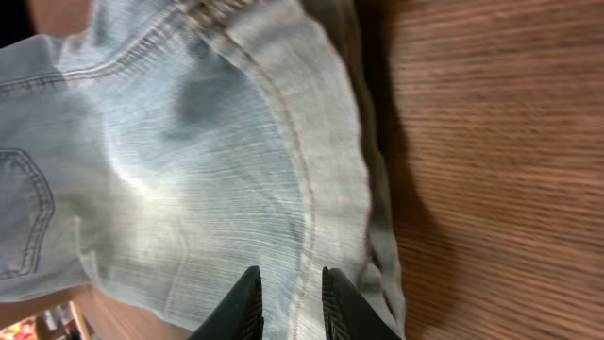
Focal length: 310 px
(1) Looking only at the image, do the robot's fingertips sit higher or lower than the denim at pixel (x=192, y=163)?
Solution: lower
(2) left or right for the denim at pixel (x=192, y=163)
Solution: left
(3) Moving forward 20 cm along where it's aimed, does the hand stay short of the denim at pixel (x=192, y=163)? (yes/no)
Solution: no
